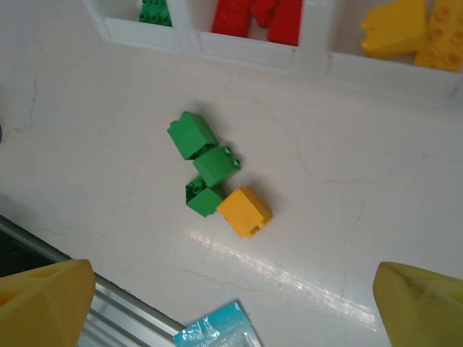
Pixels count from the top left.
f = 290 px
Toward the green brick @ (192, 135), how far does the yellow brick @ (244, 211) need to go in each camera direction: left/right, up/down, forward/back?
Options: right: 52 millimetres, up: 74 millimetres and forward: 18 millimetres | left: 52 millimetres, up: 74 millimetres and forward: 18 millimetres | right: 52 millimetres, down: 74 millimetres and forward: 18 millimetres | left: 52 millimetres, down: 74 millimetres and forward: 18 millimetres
left: 52 millimetres, up: 74 millimetres and forward: 18 millimetres
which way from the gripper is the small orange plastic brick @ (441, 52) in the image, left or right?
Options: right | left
right
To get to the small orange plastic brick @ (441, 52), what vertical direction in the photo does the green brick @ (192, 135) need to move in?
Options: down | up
up
